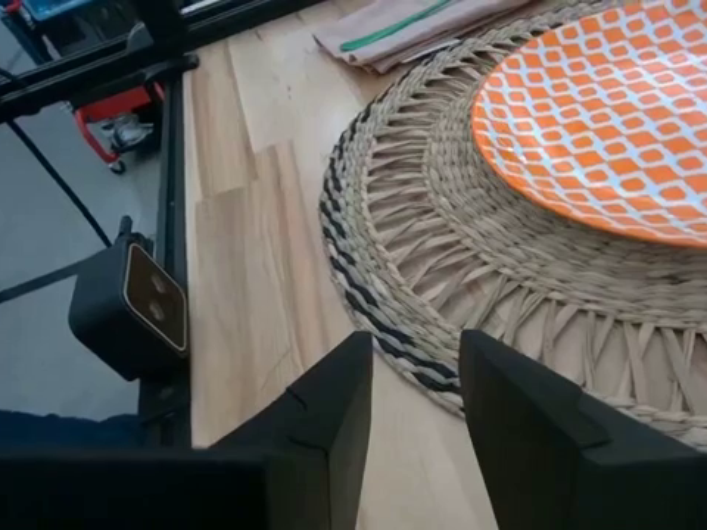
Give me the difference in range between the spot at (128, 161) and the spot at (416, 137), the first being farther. 70in
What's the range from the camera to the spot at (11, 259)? 71in
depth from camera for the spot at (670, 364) 6in
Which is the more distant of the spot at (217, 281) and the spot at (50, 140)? The spot at (50, 140)
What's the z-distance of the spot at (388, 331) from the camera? 8in
